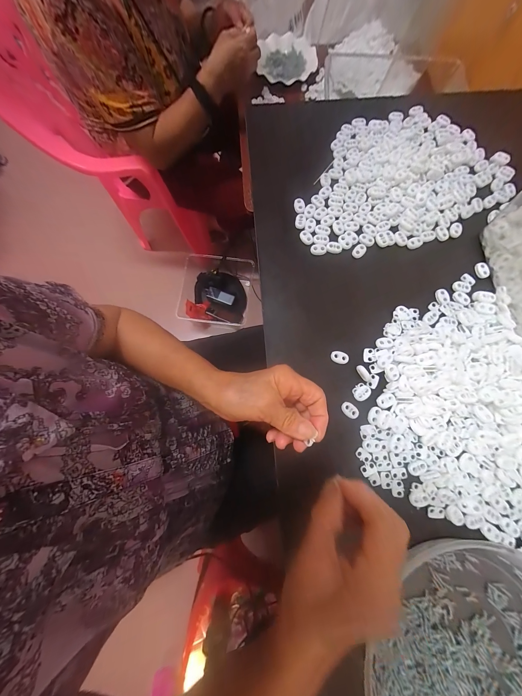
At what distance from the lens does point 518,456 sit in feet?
0.878

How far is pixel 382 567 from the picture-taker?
148 mm

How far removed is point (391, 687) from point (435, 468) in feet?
0.706

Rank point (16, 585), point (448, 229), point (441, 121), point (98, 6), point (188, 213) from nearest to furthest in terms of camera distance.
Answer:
point (16, 585), point (448, 229), point (441, 121), point (98, 6), point (188, 213)

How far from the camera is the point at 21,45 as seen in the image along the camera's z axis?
0.618 m

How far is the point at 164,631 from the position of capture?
758 mm

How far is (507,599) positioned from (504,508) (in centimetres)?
9.0

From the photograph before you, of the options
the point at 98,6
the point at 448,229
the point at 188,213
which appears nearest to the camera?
the point at 448,229

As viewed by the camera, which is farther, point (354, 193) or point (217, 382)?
point (354, 193)

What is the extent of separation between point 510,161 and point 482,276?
19.9 cm

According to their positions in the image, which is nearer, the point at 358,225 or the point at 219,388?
the point at 219,388

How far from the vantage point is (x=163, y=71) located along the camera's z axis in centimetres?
57.1

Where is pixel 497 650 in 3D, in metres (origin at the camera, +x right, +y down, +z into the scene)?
(0.247, 0.316, 0.239)

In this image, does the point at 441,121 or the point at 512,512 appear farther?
the point at 441,121

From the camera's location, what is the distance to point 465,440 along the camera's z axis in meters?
0.274

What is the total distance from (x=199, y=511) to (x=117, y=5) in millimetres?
989

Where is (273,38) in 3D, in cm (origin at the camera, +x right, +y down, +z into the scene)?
(4.0, -96.3, 71.3)

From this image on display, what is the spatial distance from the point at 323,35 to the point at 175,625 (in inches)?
85.17

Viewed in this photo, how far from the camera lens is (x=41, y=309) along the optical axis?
21.0 cm

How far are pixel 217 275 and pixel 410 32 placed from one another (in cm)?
90.3

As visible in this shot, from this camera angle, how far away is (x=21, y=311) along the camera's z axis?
0.635 ft

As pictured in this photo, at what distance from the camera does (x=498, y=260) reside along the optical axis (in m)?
0.311

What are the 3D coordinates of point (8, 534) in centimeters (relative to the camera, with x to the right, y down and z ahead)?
(-15.3, 11.2, 13.8)
